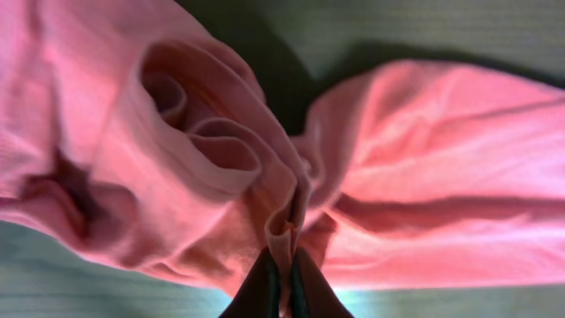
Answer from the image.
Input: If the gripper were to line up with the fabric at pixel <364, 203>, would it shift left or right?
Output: right
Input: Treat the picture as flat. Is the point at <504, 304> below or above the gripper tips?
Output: below
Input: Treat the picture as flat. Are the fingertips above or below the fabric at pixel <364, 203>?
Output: below
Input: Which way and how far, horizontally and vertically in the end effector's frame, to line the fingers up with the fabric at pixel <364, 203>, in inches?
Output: right by 2.1 and down by 1.5
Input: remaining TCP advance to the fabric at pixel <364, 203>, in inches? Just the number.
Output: 3.5
